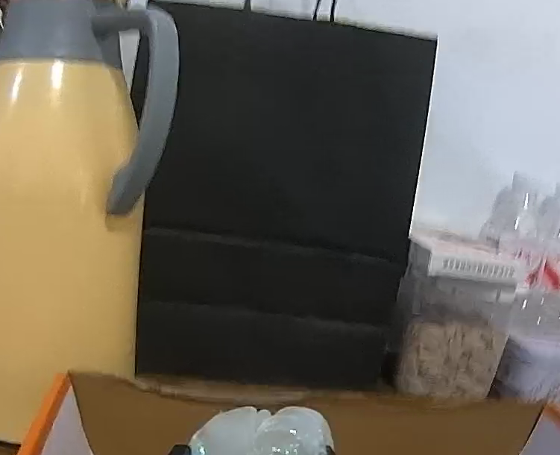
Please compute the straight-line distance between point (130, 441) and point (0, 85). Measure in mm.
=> About 238 millimetres, straight-line.
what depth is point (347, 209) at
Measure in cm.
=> It's roughly 48.3 centimetres from the lens.
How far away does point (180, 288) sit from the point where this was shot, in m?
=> Somewhere near 0.481 metres.
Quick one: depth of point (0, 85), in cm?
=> The depth is 31.3 centimetres.
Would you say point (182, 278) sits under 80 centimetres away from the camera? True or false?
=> true
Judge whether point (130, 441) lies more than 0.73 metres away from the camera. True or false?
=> false
